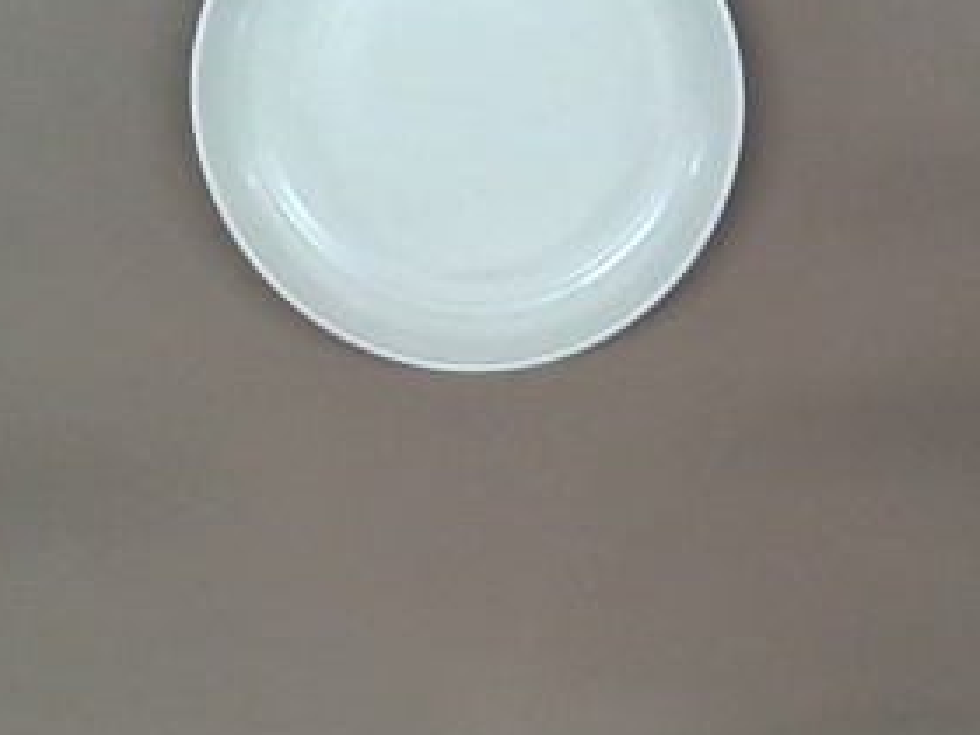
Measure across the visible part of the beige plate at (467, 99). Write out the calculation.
Real span ≈ 20.0 cm
Opposite edges: (190, 96), (747, 96)
Span in pixels = 747 - 190 = 557 px
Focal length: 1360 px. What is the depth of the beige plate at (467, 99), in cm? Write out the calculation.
Depth = focal length × real span / span in pixels = 1360 × 20.0 / 557 = 48.8 cm
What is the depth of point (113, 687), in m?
0.594
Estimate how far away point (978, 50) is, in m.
0.507
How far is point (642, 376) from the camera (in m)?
0.548
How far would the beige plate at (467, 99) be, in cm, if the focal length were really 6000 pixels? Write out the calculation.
Depth = focal length × real span / span in pixels = 6000 × 20.0 / 557 = 215.4 cm
